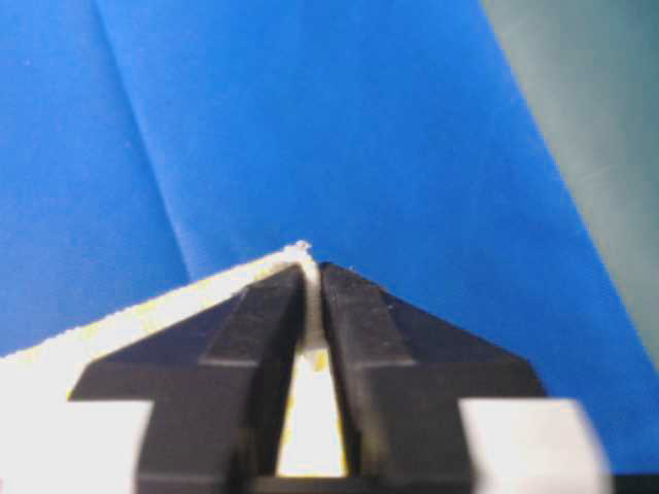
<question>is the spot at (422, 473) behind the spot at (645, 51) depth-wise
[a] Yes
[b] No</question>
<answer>b</answer>
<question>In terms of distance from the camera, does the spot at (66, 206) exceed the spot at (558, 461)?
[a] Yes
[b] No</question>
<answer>a</answer>
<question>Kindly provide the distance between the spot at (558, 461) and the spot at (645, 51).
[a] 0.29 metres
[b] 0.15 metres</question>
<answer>a</answer>
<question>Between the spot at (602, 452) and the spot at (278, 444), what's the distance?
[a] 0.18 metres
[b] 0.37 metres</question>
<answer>a</answer>
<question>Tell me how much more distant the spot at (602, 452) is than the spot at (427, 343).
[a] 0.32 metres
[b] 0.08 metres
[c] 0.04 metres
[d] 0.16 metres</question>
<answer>d</answer>
